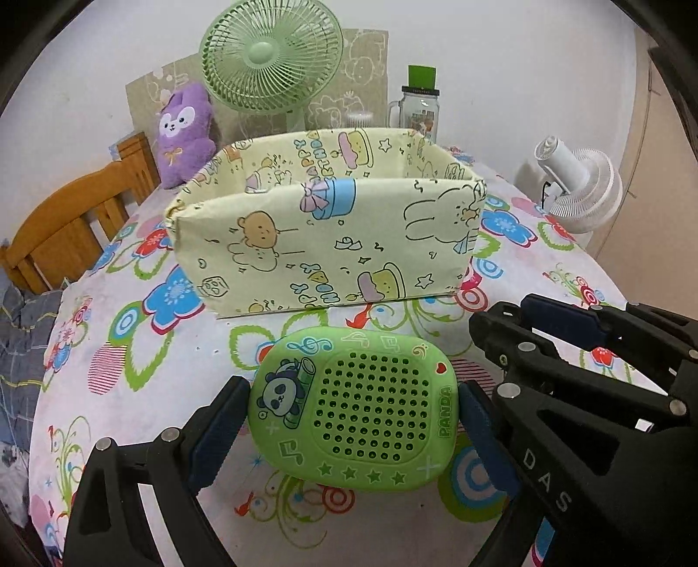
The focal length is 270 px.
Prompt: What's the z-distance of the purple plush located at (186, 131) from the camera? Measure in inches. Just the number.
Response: 14.1

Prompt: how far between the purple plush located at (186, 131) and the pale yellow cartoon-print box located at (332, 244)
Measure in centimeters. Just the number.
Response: 47.4

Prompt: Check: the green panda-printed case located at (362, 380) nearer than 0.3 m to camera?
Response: yes

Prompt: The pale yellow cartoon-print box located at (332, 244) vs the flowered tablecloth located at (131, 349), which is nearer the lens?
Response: pale yellow cartoon-print box

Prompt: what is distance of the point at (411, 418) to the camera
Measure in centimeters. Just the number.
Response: 10.1

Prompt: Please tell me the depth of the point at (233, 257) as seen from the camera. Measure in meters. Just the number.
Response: 0.149

